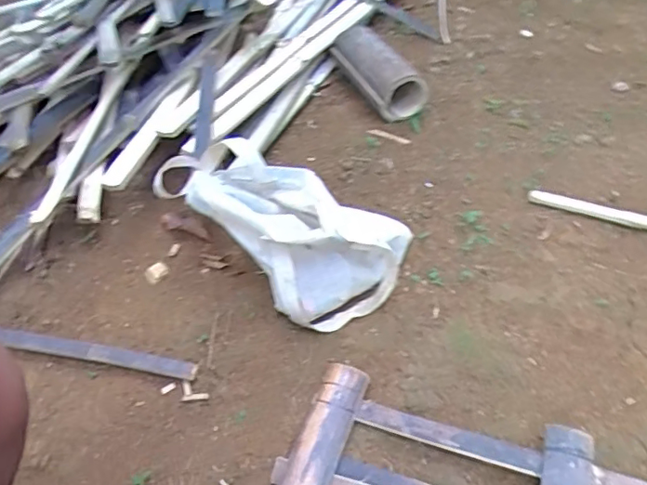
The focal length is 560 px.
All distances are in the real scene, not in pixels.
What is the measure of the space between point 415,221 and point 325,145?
295 mm

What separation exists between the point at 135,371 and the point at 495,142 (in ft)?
2.487

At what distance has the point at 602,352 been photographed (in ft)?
2.435

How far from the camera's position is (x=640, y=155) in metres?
1.008

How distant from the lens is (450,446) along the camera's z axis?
2.162 ft

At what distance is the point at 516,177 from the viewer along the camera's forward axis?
0.988 meters

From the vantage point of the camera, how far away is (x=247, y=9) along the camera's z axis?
121.0 centimetres

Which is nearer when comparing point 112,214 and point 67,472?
point 67,472

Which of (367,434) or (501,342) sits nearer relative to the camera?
(367,434)

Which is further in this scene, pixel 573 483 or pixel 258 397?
pixel 258 397

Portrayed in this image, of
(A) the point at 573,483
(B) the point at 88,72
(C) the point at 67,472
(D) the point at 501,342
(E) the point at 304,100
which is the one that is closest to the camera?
(A) the point at 573,483

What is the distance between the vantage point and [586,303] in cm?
78.1

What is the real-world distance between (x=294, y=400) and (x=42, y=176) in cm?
63.0

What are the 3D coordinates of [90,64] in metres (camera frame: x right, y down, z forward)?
(-0.448, -0.342, 1.076)

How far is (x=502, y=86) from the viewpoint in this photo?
121.0 centimetres

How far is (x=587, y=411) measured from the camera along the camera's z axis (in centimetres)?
70.4

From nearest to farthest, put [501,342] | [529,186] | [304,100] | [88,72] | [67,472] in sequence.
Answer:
1. [67,472]
2. [501,342]
3. [529,186]
4. [88,72]
5. [304,100]

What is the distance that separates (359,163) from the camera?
1.048 m

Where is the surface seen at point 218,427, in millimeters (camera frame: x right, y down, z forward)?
(-134, 237, 716)

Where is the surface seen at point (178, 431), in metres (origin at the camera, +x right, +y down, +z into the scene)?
(-0.185, 0.243, 0.718)

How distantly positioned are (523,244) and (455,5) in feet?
3.133

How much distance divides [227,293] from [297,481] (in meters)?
0.333

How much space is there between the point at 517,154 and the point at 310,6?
807 millimetres
